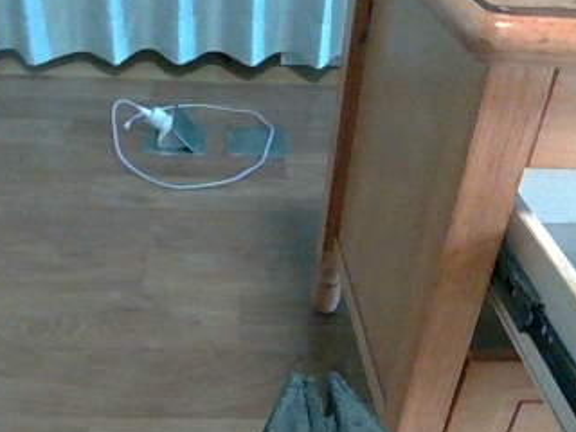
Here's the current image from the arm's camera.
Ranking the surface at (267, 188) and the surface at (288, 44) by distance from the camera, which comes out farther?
the surface at (288, 44)
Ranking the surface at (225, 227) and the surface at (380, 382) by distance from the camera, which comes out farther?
the surface at (225, 227)
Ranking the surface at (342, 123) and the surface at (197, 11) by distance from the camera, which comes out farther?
the surface at (197, 11)
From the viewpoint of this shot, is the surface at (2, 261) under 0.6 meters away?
no
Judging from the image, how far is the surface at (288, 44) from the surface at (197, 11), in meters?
0.227 meters
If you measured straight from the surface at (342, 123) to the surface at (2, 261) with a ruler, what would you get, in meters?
0.546 meters
